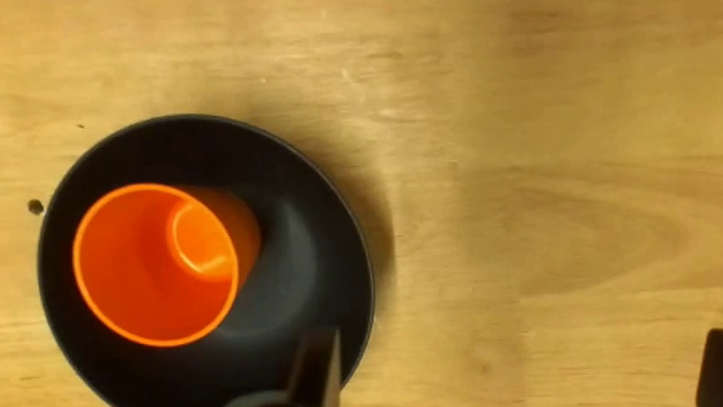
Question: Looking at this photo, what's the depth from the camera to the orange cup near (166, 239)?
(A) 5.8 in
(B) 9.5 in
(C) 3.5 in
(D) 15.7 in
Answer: (D) 15.7 in

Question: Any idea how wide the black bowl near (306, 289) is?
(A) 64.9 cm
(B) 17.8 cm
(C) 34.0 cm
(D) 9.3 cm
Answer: (B) 17.8 cm

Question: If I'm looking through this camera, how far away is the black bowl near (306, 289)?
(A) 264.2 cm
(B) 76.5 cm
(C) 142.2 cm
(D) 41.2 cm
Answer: (D) 41.2 cm

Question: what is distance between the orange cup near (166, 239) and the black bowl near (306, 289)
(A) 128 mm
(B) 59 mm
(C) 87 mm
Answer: (C) 87 mm

